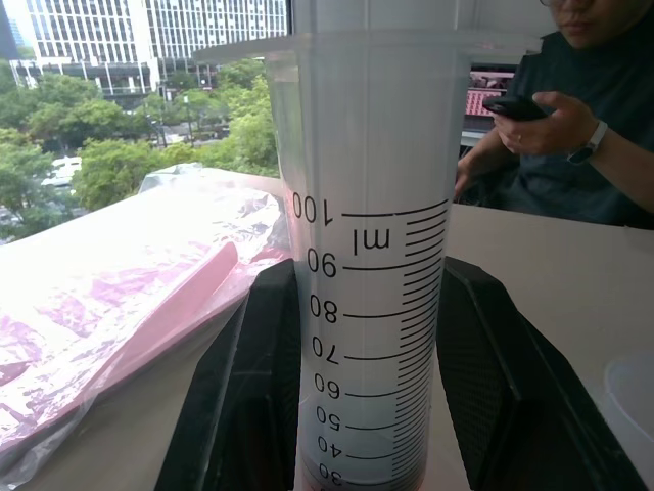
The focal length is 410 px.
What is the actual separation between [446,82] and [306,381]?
0.066 meters

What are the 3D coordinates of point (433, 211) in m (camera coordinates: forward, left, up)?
(0.072, -0.019, 0.006)

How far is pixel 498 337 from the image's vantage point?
0.066m

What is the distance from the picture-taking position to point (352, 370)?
0.081 m

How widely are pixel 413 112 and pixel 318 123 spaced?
1.5cm

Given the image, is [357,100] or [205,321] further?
[205,321]

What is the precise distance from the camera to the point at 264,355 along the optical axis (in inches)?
2.53

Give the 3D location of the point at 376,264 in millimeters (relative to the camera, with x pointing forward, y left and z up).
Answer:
(71, -9, -3)

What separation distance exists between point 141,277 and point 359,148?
0.314 meters

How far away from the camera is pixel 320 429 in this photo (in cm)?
9.1

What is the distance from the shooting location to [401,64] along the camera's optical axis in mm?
62

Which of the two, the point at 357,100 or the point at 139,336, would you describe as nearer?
the point at 357,100

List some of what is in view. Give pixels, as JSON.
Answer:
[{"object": "person", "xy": [572, 134]}]

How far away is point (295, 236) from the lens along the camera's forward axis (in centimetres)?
7.9

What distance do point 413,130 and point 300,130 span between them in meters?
0.018

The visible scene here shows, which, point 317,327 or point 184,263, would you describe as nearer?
point 317,327

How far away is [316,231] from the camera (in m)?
0.073

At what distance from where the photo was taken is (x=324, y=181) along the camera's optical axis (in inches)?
2.66
